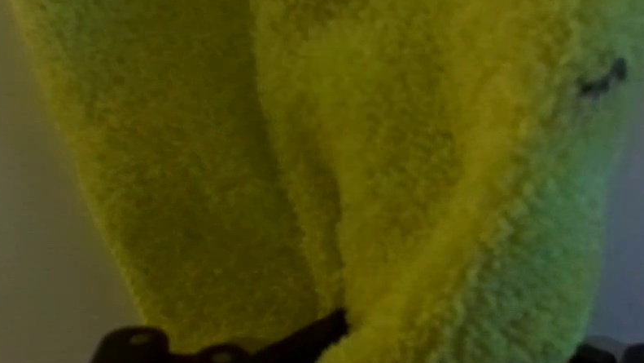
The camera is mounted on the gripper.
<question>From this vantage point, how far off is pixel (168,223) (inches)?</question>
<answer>Pixel (168,223) sits about 5.4 in away.</answer>
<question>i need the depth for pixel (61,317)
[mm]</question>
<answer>Estimated at 158 mm.</answer>
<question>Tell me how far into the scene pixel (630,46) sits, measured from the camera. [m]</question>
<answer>Approximately 0.107 m.</answer>
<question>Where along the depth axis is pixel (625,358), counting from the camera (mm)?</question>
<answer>116 mm or so.</answer>
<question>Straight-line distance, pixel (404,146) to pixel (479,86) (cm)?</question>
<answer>Approximately 1.9 cm.</answer>
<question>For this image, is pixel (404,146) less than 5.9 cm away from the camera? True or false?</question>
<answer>False</answer>
